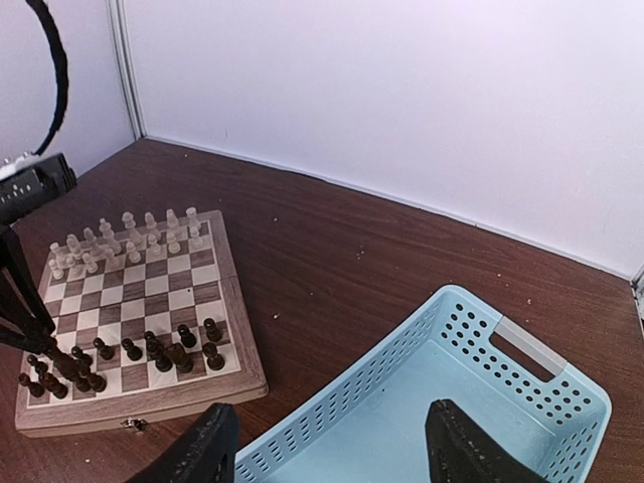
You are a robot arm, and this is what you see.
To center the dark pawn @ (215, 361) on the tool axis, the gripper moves 10.8cm to the left and 14.1cm down.
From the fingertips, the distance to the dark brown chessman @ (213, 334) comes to 25.8cm.
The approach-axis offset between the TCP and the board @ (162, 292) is 24.7cm.
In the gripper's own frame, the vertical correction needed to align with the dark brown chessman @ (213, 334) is 12.9cm down.
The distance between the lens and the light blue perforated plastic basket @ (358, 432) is 28.1cm.
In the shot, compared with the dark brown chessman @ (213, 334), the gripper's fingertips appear lower.
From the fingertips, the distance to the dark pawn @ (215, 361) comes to 24.2cm.
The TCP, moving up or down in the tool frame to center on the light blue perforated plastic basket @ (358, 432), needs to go 19.0cm down.
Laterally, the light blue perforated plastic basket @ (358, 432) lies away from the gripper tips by 2.7cm to the right.
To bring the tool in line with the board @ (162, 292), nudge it left.
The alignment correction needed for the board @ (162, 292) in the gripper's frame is 19.5cm to the left and 11.8cm down.
